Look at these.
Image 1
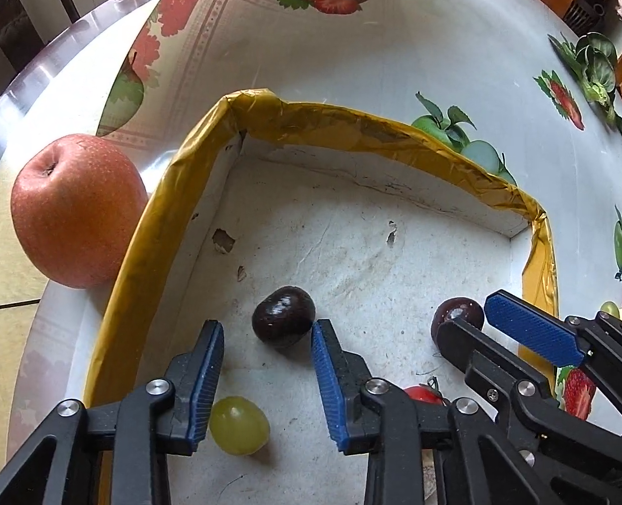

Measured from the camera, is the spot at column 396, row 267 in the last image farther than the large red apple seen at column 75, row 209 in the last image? yes
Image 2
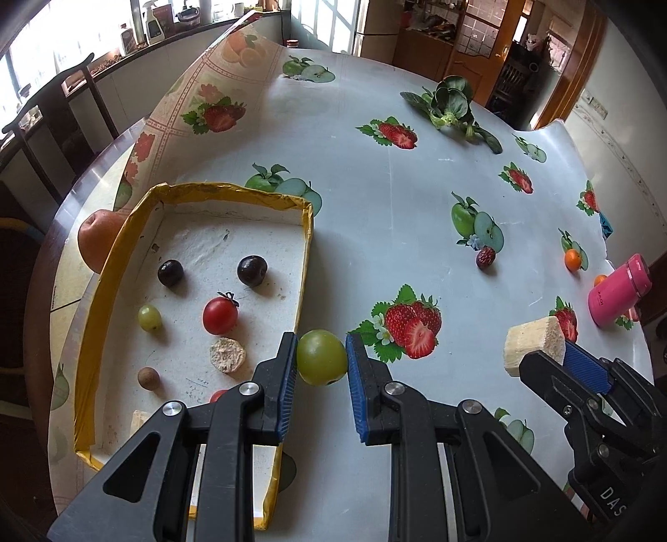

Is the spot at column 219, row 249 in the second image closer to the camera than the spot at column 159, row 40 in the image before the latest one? no
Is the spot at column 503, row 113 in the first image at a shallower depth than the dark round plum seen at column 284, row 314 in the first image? no
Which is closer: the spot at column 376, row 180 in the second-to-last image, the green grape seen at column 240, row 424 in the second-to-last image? the green grape seen at column 240, row 424 in the second-to-last image
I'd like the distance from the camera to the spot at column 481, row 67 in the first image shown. about 185 mm
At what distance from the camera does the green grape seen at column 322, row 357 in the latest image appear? about 108 mm
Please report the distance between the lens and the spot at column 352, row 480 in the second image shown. about 163 mm
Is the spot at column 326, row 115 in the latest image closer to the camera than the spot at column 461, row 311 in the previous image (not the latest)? no
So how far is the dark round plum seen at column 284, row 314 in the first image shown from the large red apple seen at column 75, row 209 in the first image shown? about 93 mm
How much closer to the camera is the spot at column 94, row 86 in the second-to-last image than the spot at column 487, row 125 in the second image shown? 166 mm
